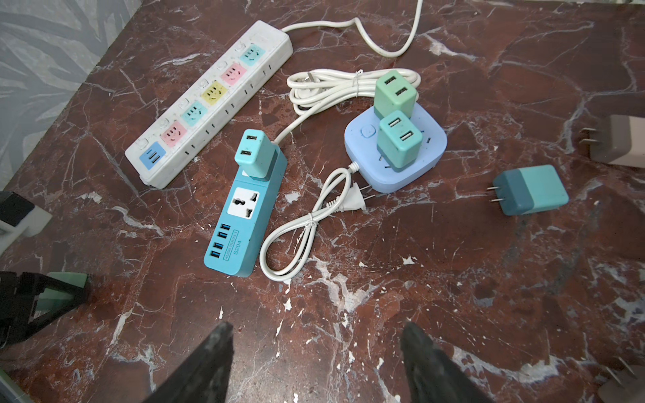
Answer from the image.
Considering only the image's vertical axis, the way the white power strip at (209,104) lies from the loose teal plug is up.
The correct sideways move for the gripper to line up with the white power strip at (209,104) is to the left.
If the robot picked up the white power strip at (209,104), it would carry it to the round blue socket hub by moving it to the right in the frame.
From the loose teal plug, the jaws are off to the left as seen in the photo.
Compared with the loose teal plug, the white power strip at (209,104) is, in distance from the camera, farther.
